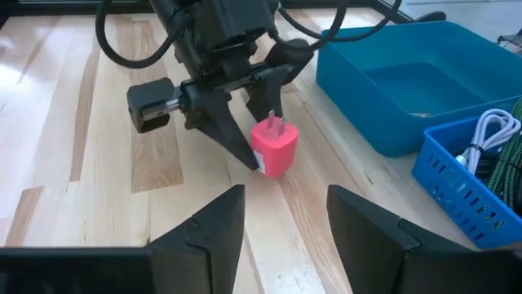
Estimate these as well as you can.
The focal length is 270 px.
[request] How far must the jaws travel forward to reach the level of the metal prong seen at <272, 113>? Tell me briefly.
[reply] 12.0 cm along the approach axis.
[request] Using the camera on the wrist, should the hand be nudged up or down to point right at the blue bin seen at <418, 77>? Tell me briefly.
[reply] Go up.
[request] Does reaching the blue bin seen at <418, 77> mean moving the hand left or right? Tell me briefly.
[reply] Should be right.
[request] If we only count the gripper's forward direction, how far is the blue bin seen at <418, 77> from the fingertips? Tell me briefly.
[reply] Around 34.4 cm to go.
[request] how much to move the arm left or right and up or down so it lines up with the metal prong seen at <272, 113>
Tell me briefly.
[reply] Approximately 0.2 cm to the left and 0.7 cm up.
